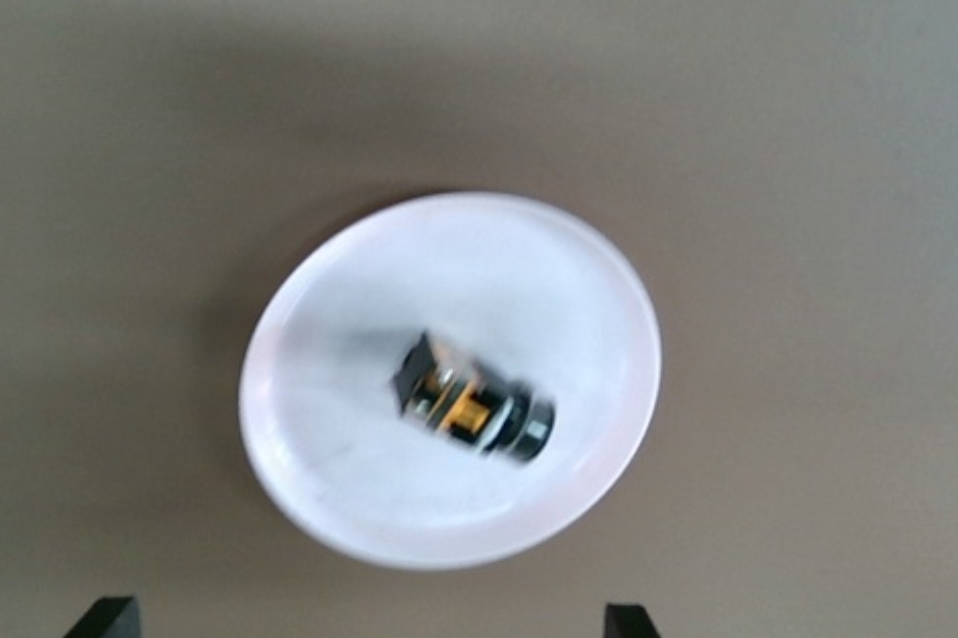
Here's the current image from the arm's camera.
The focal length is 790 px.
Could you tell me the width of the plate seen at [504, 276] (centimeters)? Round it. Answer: Probably around 19 centimeters.
